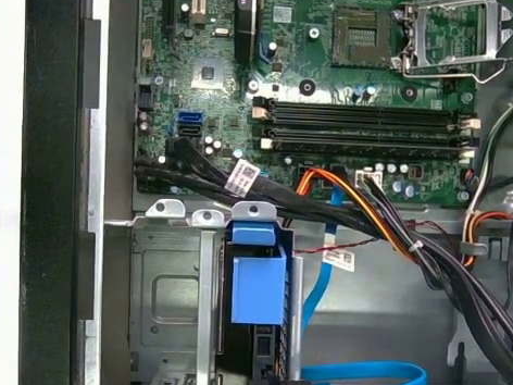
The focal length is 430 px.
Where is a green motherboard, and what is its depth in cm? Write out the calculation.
Pixel: (321, 71)
Edges: (138, 81), (475, 87)
Span in the image = sqrt((475 - 138)^2 + (87 - 81)^2) = 337 px
Real span ≈ 24.5 cm
Distance = focal length * real span / span in the image = 430 * 24.5 / 337 = 31.3 cm
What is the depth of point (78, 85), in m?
0.151
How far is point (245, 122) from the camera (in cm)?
30.8
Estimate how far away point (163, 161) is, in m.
0.296
